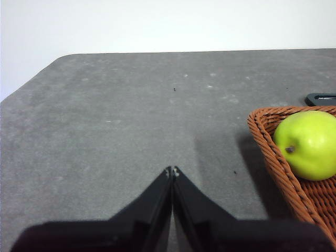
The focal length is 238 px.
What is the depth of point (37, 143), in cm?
34.8
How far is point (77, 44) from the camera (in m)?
0.703
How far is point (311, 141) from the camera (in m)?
0.226
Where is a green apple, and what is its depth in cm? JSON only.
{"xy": [309, 144], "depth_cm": 22.6}
